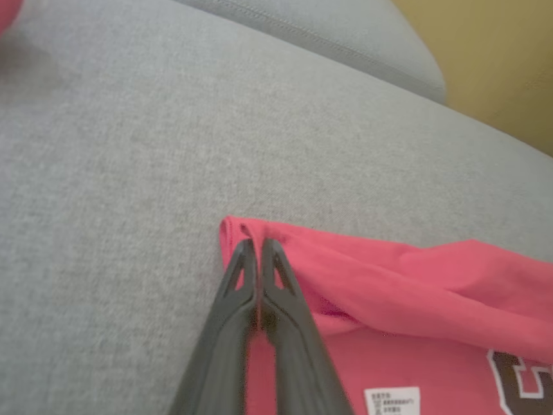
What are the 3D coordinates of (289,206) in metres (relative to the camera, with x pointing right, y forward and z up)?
(0.006, 0.165, 0.001)

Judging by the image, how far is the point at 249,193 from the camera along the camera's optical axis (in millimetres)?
160

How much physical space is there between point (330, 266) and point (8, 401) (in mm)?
114

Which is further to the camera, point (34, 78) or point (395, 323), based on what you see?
point (34, 78)

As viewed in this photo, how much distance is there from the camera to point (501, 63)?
598 millimetres

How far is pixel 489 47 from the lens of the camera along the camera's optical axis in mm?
620

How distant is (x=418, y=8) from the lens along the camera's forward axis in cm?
80.4

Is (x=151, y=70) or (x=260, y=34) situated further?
(x=260, y=34)

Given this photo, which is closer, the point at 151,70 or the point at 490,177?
the point at 151,70

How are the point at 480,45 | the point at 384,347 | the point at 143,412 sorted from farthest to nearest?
the point at 480,45
the point at 384,347
the point at 143,412

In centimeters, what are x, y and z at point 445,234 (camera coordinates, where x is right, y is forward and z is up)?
(10.9, 20.6, -1.8)

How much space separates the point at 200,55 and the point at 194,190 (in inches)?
5.00

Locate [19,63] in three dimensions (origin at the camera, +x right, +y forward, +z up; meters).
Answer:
(-0.131, 0.152, 0.074)

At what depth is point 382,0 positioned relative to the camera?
0.704 metres

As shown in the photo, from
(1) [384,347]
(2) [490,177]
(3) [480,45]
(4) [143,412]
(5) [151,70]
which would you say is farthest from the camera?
(3) [480,45]

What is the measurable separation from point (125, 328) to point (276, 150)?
125 mm

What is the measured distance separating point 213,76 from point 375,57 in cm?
41.3

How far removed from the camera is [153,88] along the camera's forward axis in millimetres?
179

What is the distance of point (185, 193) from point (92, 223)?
4.1 cm

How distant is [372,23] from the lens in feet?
1.839

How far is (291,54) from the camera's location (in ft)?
0.967

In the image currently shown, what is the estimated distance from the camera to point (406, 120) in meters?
0.296

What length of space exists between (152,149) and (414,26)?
2.859ft
